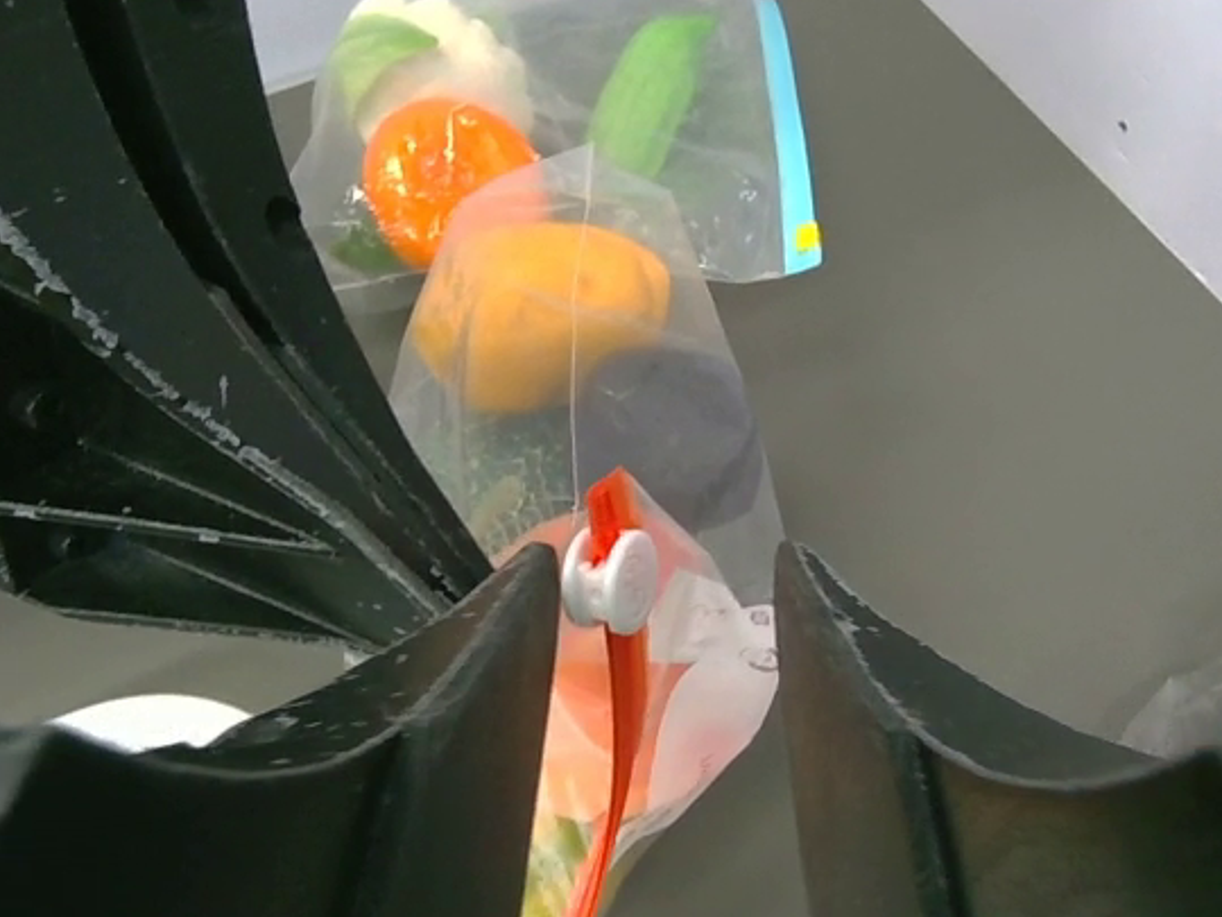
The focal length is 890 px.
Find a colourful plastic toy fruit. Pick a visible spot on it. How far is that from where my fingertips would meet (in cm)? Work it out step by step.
Where the fingertips would meet: at (665, 565), depth ≈ 14.9 cm
Colourful plastic toy fruit: at (440, 148), depth ≈ 38.7 cm
Forward = object depth - fingertip depth = 38.7 - 14.9 = 23.8 cm
Right of the fingertips ≈ -10.5 cm
Down from the fingertips ≈ -15.0 cm
Total distance = √(forward² + right² + down²) = √(23.8² + (-10.5)² + (-15.0)²) = 30.0 cm
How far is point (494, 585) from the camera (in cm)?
12.0
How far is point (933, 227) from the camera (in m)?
0.514
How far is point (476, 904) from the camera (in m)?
0.080
